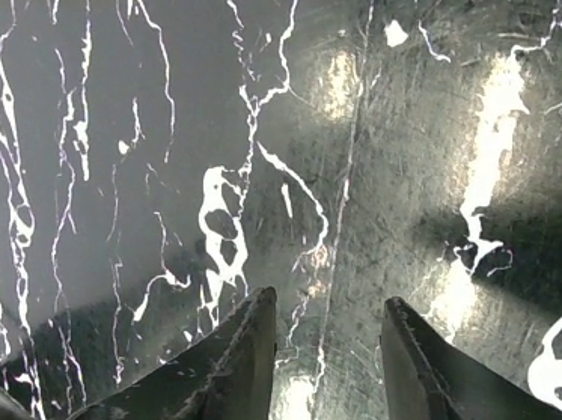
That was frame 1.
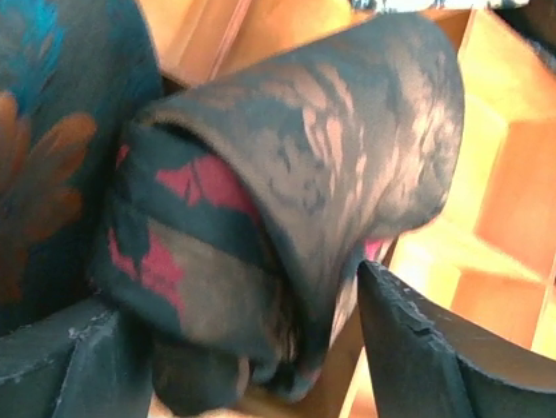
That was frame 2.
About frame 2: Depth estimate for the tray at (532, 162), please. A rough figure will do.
250 mm
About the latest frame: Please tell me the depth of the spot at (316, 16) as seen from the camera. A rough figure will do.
216 mm
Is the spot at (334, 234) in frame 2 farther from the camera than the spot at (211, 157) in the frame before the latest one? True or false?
false
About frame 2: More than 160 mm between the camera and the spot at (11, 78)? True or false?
false
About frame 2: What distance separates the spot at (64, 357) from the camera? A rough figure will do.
80 mm
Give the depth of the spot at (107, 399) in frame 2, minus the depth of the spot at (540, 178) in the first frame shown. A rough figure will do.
-39 mm
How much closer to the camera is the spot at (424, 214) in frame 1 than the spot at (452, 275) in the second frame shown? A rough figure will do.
87 mm
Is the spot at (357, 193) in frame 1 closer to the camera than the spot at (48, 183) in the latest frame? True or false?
false
